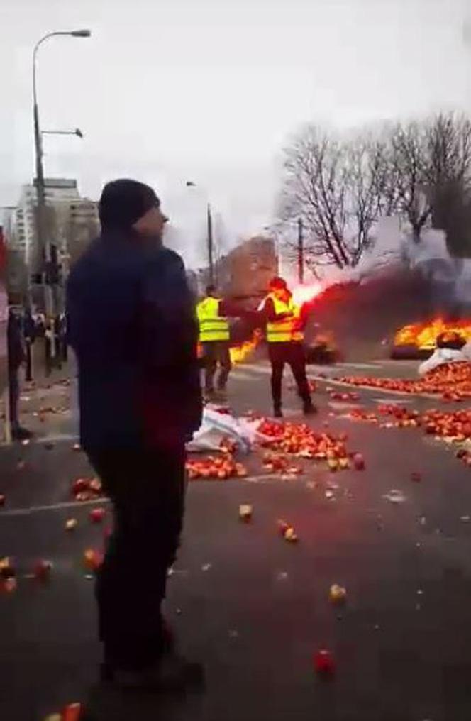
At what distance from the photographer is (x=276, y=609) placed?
409cm

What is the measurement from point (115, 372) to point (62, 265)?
4.29ft

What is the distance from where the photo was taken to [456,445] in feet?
28.3

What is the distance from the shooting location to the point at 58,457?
860 centimetres

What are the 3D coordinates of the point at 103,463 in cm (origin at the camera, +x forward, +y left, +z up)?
(342, 41, -32)

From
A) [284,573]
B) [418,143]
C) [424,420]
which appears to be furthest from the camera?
[424,420]

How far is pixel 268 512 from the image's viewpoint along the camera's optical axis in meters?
5.95

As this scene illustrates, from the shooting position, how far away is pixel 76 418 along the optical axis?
3.56 meters

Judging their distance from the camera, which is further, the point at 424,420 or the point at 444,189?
the point at 424,420

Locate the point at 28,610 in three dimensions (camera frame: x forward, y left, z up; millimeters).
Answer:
(4191, 796, -963)

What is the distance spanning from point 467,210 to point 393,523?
2.21 metres

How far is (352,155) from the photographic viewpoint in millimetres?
6680

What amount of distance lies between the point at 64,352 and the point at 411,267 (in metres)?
4.75

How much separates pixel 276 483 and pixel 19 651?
334 centimetres

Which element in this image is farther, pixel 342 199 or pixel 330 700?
pixel 342 199

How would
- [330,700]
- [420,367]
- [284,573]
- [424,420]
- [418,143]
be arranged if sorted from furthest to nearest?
1. [420,367]
2. [424,420]
3. [418,143]
4. [284,573]
5. [330,700]

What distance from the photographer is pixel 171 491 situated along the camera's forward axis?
3398 mm

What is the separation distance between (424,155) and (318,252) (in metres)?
1.87

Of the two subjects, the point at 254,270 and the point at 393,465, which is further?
the point at 254,270

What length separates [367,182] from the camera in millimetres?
7004

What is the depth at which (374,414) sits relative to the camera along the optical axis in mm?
11336

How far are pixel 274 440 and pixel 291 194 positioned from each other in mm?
2418

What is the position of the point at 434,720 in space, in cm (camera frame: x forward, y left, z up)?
(302, -55, -100)
